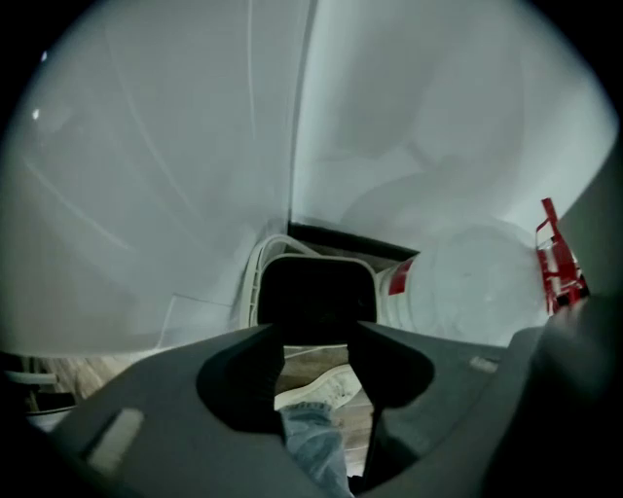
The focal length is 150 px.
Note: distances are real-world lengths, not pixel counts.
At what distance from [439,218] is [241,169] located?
0.439 meters

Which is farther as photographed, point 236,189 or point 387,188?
point 387,188

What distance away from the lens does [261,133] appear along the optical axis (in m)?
0.112

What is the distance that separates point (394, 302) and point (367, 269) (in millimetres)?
88

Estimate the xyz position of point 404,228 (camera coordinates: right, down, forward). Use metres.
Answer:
(0.257, -0.062, 0.375)

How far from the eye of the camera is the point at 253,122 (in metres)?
0.091

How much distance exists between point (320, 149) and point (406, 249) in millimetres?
427

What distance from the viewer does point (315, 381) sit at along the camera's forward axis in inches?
14.46

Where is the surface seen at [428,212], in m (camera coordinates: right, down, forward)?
(0.286, -0.093, 0.305)

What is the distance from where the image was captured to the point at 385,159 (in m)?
0.219

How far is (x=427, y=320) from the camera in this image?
0.201m

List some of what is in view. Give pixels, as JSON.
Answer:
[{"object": "container", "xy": [316, 297]}]

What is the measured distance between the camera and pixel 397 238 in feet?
1.391

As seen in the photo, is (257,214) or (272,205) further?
(272,205)

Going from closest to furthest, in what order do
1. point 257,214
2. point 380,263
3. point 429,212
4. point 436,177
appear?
point 257,214 → point 436,177 → point 429,212 → point 380,263

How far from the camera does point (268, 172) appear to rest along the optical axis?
0.547ft

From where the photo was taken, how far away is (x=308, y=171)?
27.1cm

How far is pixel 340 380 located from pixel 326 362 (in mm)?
76
